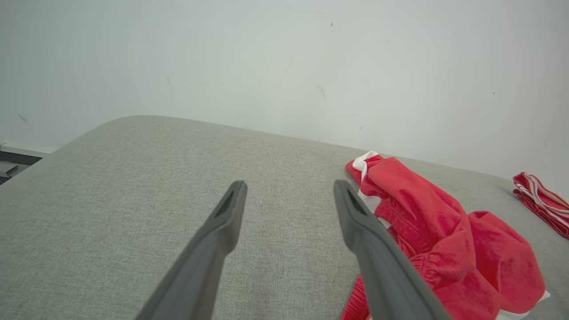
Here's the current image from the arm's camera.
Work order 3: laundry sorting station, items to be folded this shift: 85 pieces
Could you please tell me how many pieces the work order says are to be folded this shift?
85 pieces

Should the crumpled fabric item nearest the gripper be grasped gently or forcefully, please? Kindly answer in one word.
Gently

Is the distance from the camera to pixel [412, 246] greater than the distance to pixel [151, 92]?
no

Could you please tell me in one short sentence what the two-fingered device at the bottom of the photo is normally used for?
It is normally used for grasping and holding objects.

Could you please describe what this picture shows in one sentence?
A gripper's two fingers reach over a grey surface with a crumpled red and white cloth item on the right, another red striped cloth at the far right edge, and a plain pale wall behind.

how far between pixel [383, 106] and the point at pixel [427, 222]
50.6 centimetres

am i right that pixel [318, 62] is further from camera than the point at pixel [427, 222]
yes

